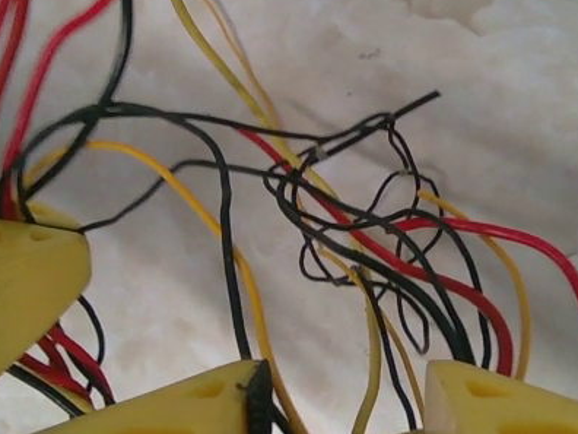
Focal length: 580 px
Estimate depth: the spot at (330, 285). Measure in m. 0.238 meters
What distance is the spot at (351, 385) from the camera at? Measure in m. 0.226 meters
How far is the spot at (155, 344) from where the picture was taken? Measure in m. 0.262 meters
